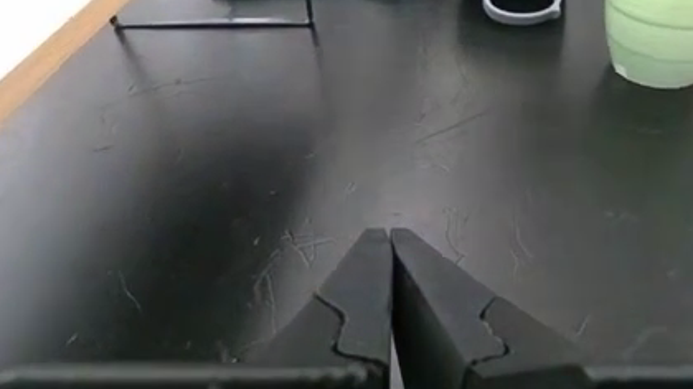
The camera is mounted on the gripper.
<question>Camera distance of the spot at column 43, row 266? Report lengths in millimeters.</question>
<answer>around 314 mm</answer>
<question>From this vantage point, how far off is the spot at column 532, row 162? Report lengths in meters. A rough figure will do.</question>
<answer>around 0.33 m</answer>
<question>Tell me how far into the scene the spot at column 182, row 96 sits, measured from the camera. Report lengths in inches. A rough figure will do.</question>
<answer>around 17 in</answer>
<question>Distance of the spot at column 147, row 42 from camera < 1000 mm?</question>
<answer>yes</answer>
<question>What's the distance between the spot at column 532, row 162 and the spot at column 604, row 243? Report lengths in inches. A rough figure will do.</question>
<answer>around 3 in</answer>
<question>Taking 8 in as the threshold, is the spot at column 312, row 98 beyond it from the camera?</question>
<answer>yes</answer>
